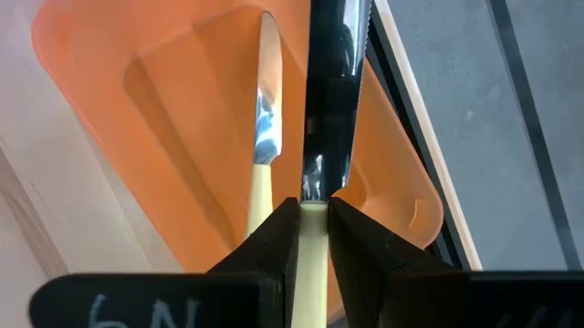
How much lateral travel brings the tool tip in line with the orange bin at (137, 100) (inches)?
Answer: Left by 4.2 inches
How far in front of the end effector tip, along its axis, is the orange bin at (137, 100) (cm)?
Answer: 9.4 centimeters
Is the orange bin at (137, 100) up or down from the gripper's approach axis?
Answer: Up
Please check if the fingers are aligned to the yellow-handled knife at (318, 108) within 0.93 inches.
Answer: No
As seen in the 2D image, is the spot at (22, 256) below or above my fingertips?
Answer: Below
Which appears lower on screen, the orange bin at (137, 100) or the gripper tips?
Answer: The gripper tips
